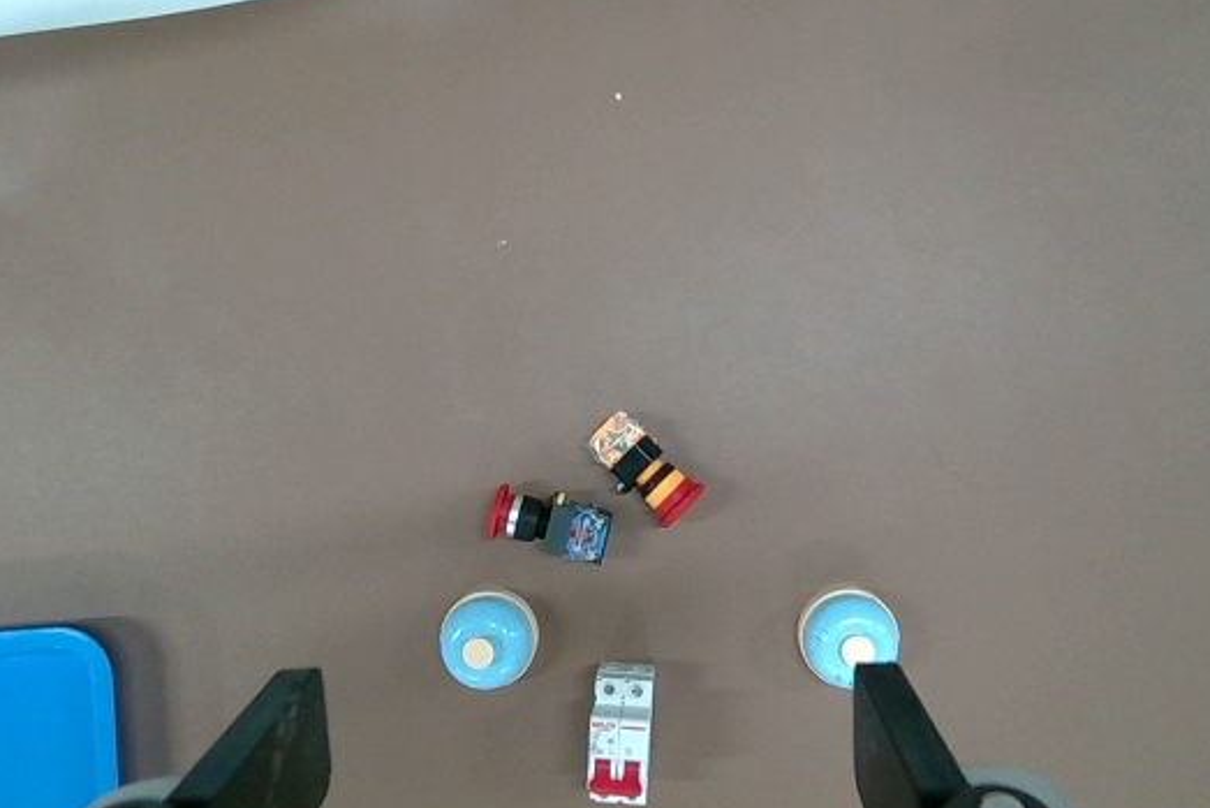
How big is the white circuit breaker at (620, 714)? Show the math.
Actual size ≈ 8.2 cm
Edges: (616, 801), (624, 662)
Apparent size = √((624 − 616)² + (801 − 662)²) = 139 px
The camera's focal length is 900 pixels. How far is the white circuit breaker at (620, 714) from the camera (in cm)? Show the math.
Depth = focal length × actual size / apparent size = 900 × 8.2 / 139 = 53.1 cm
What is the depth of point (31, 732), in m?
0.61
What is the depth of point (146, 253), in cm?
62.7
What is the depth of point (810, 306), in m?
0.60
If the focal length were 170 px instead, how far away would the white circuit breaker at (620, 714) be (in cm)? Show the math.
Depth = focal length × actual size / apparent size = 170 × 8.2 / 139 = 10.0 cm
